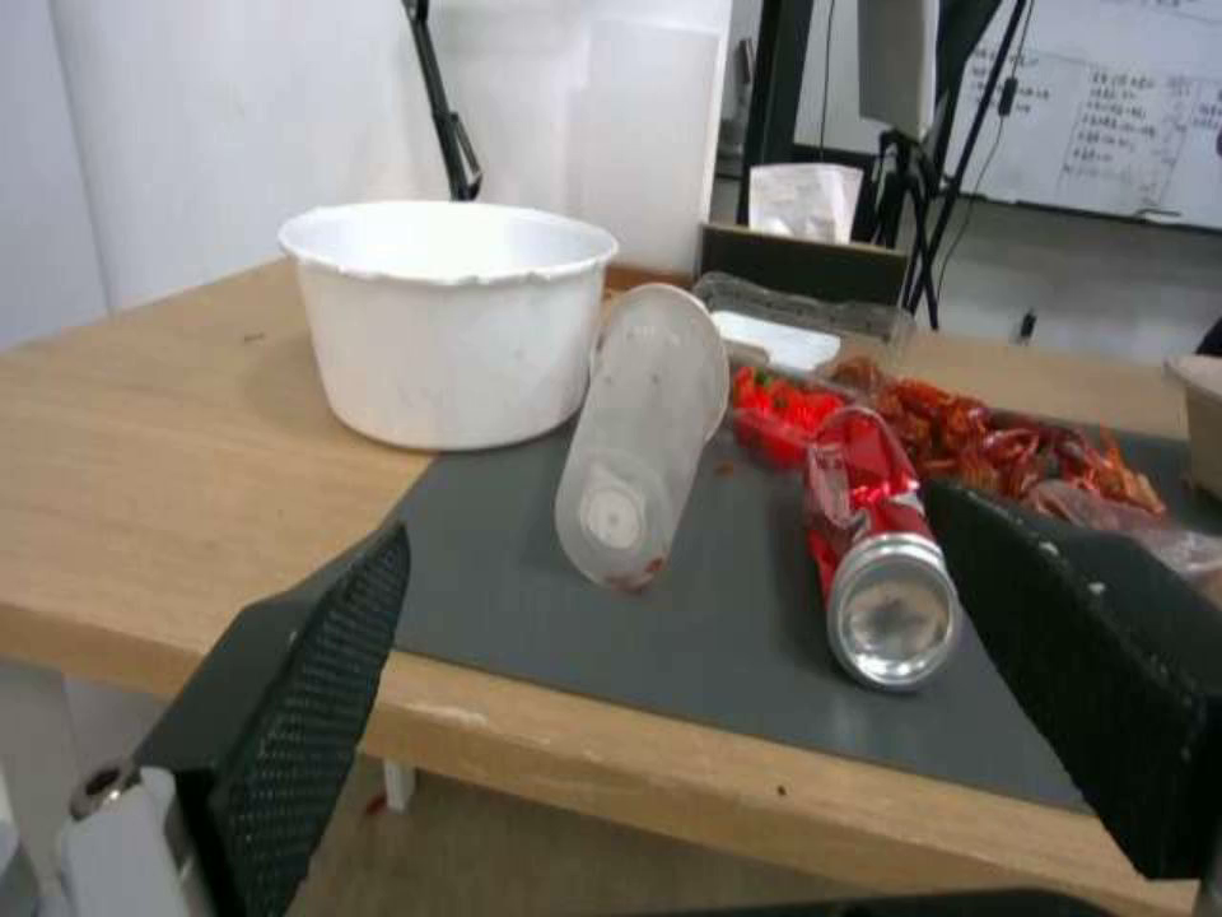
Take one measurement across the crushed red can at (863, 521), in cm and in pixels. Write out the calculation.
Real size ≈ 13.9 cm
Endpoints: (832, 415), (914, 688)
Apparent size = √((914 − 832)² + (688 − 415)²) = 285 px
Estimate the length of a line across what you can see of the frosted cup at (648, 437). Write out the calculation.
Real size ≈ 6.7 cm
Endpoints: (579, 420), (701, 451)
Apparent size = √((701 − 579)² + (451 − 420)²) = 126 px
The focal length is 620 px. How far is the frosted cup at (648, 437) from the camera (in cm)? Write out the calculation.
Depth = focal length × real size / apparent size = 620 × 6.7 / 126 = 33.0 cm
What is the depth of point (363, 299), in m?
0.348
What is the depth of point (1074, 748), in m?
0.083
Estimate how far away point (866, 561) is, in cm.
24.9
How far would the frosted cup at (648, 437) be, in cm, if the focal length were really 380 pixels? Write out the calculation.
Depth = focal length × real size / apparent size = 380 × 6.7 / 126 = 20.2 cm
